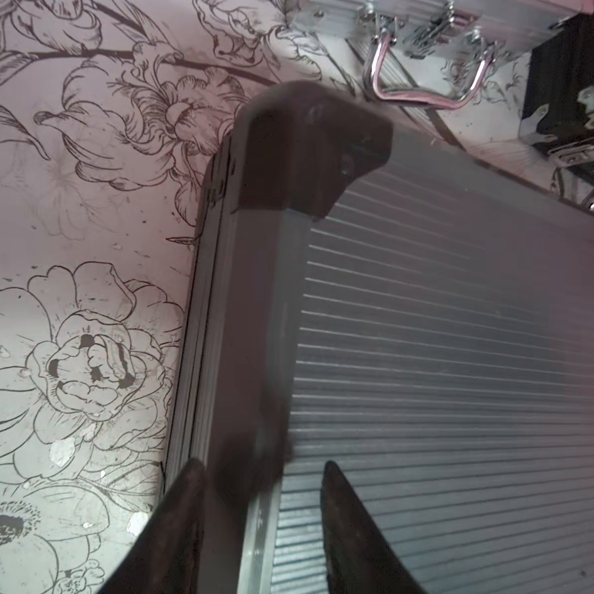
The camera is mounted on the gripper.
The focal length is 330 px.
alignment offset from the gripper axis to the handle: Right by 108 mm and up by 96 mm.
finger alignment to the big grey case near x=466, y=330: Right by 83 mm and up by 13 mm.
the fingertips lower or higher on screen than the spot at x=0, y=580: Higher.
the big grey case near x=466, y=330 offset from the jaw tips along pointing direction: 52 mm.
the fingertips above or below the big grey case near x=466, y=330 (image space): Below.
